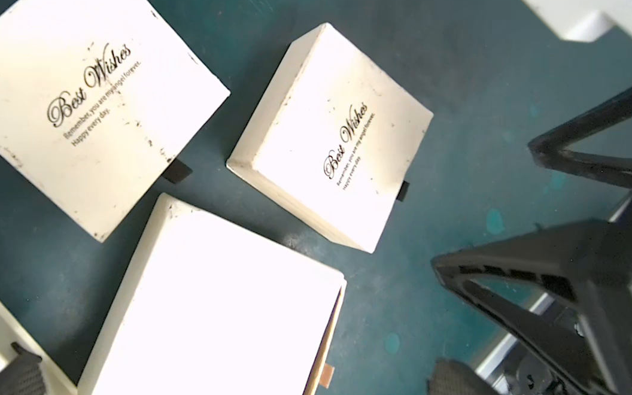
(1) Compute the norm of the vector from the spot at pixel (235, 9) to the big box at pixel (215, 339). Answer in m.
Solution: 0.146 m
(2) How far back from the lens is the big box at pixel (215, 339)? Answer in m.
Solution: 0.164 m
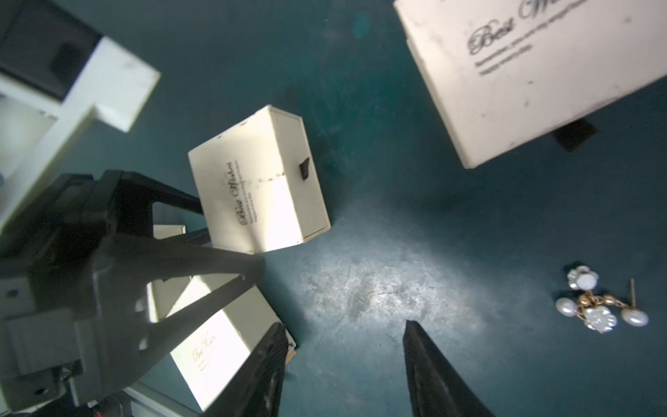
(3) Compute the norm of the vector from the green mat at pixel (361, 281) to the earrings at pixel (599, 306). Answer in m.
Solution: 0.122 m
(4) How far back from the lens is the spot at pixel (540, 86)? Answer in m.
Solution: 0.088 m
